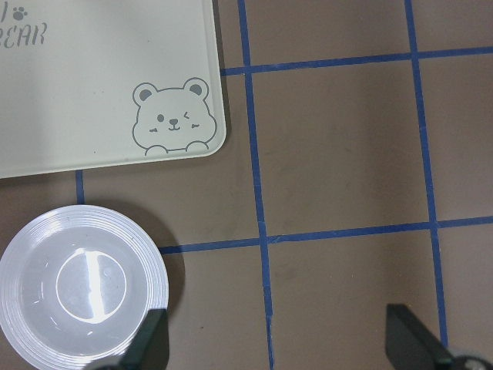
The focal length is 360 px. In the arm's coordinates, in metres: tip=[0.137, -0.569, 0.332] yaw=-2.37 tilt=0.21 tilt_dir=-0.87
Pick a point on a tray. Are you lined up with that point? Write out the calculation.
Tray: at (110, 82)
Going straight down, the gripper lands at: (255, 250)
Error right in the picture ~ -0.194 m
Error up in the picture ~ 0.235 m
Picture right, in the arm's axes = (cos(yaw), sin(yaw)) = (cos(-2.37), sin(-2.37)) = (-0.717, -0.697)
Picture up, in the arm's axes = (-sin(yaw), cos(yaw)) = (0.697, -0.717)
Move = error right * picture right + error up * picture up = -0.194 * (-0.717, -0.697) + 0.235 * (0.697, -0.717) = (0.303, -0.033) m
Goal = tip + move = (0.137, -0.569) + (0.303, -0.033) = (0.440, -0.602) m
Length of the move = sqrt(0.303**2 + (-0.033)**2) = 0.305 m
Lined up (within 0.02 m)? 0.305 >= 0.02, so no
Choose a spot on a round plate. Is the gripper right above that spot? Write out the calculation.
Round plate: at (82, 273)
Going straight down, the gripper lands at: (255, 250)
Error right in the picture ~ -0.234 m
Error up in the picture ~ -0.024 m
Picture right, in the arm's axes = (cos(yaw), sin(yaw)) = (cos(-2.37), sin(-2.37)) = (-0.717, -0.697)
Picture up, in the arm's axes = (-sin(yaw), cos(yaw)) = (0.697, -0.717)
Move = error right * picture right + error up * picture up = -0.234 * (-0.717, -0.697) + (-0.024) * (0.697, -0.717) = (0.151, 0.180) m
Goal = tip + move = (0.137, -0.569) + (0.151, 0.180) = (0.288, -0.389) m
Length of the move = sqrt(0.151**2 + 0.180**2) = 0.235 m
Lined up (within 0.02 m)? 0.235 >= 0.02, so no
